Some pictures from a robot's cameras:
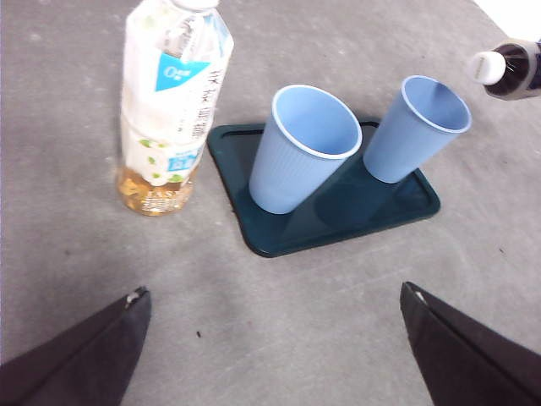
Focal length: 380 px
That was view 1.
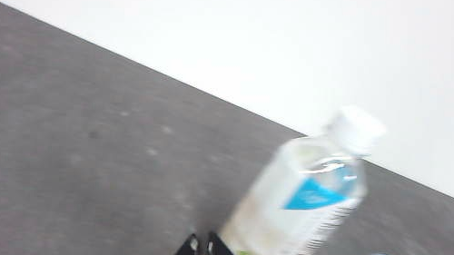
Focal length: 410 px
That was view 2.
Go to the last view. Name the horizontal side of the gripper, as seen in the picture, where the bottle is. right
